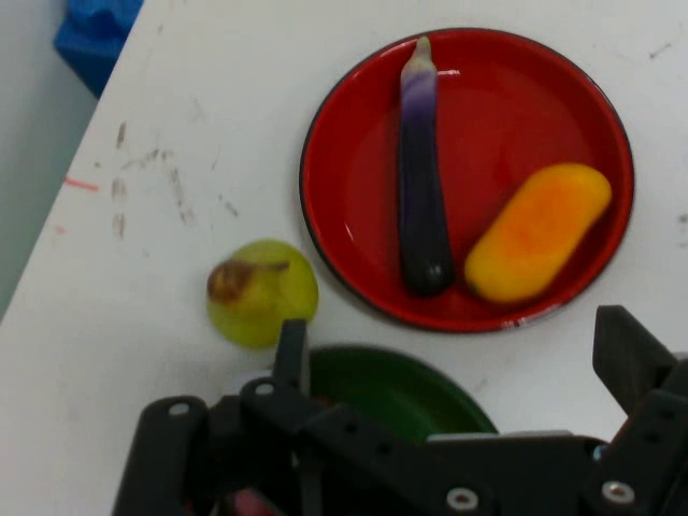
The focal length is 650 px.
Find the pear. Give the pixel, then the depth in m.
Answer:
(261, 291), 0.415 m

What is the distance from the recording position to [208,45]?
58.6 cm

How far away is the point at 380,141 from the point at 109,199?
230 mm

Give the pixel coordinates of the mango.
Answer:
(536, 232)

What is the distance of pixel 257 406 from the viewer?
12.9cm

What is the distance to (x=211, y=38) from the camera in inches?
23.17

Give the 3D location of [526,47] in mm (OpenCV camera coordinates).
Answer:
(141, -163, 510)

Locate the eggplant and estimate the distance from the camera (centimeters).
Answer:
(421, 184), 46.6 centimeters

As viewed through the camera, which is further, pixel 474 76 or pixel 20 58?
pixel 20 58

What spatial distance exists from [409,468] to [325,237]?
390 millimetres

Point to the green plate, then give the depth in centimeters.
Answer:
[398, 393], 45.0 centimeters

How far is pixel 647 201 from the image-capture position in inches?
19.54

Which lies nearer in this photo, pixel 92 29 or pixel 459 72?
pixel 459 72

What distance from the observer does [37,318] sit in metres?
0.516

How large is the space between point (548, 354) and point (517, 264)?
0.253ft

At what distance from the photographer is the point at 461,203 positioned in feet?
1.655

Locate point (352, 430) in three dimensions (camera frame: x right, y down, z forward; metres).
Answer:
(0.001, 0.030, 0.114)

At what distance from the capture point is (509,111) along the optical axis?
20.63 inches

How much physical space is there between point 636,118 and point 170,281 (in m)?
0.391

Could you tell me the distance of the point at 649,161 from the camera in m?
0.507

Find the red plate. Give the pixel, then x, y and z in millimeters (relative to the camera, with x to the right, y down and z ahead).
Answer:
[517, 65], at (137, -153, 519)

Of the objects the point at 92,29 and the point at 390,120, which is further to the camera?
the point at 92,29
